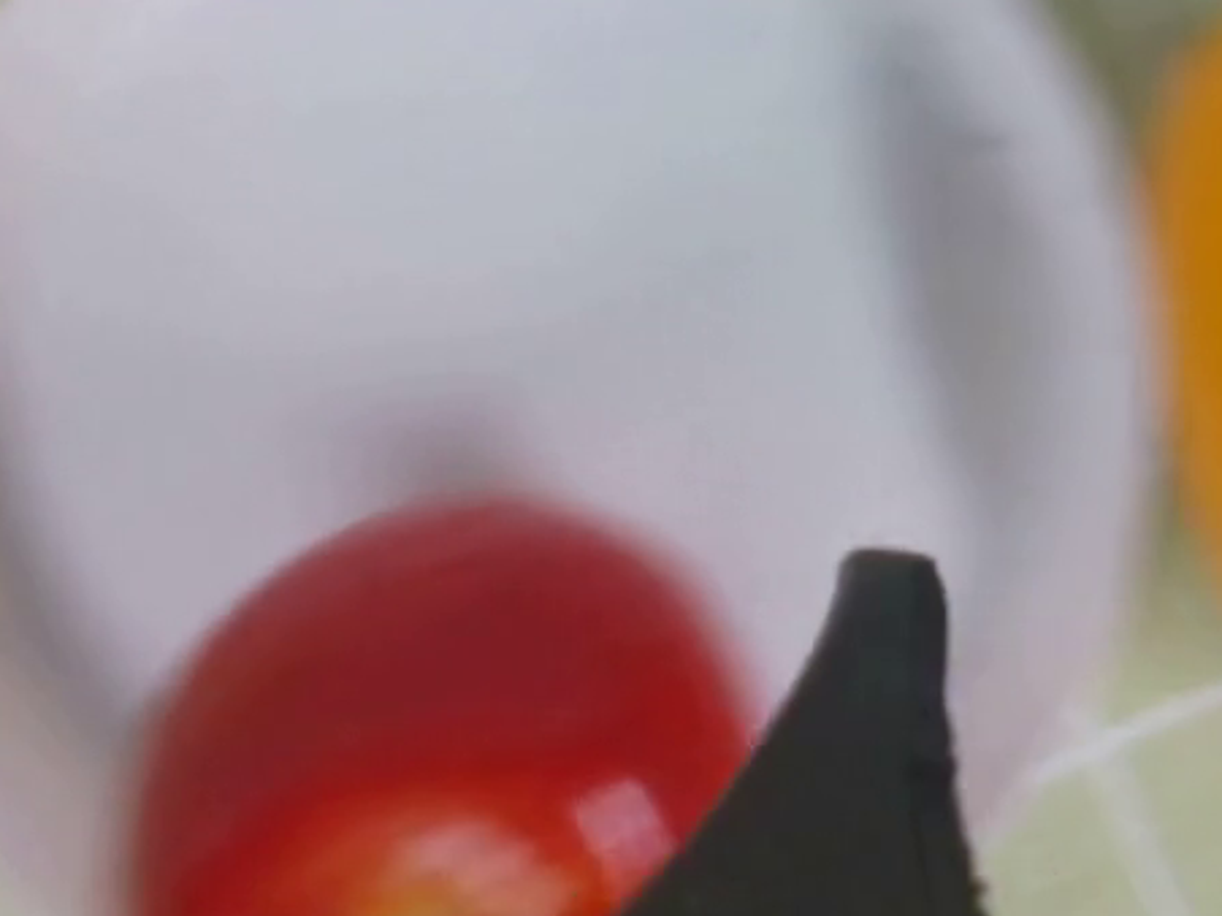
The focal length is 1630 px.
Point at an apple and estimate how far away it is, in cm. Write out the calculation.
Location: (448, 738)
Edge pixels: (153, 731), (749, 731)
Size in the image = 749 - 153 = 596 px
Actual size ≈ 7.4 cm
Distance = focal length * actual size / size in the image = 1630 * 7.4 / 596 = 20.2 cm
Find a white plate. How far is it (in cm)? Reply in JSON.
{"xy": [527, 123], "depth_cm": 25.5}
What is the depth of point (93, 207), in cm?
25.1
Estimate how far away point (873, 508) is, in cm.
26.3
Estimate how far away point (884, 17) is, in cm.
24.9
